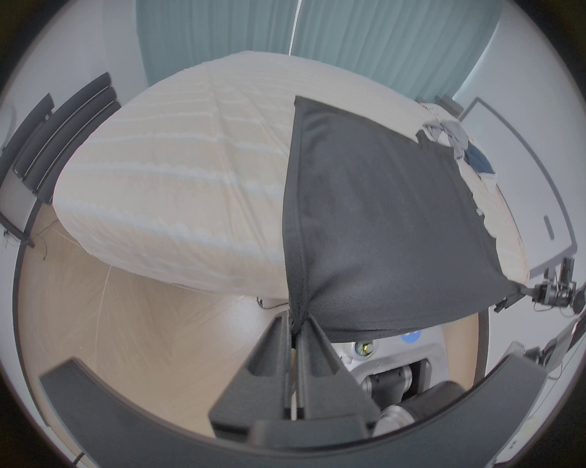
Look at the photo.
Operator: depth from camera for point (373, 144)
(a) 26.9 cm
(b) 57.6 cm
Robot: (a) 26.9 cm
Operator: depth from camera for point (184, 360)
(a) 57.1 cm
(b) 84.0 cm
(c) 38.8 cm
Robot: (c) 38.8 cm
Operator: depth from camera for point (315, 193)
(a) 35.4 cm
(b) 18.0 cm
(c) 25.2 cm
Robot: (b) 18.0 cm
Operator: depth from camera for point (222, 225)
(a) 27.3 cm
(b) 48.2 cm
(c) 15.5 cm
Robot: (c) 15.5 cm
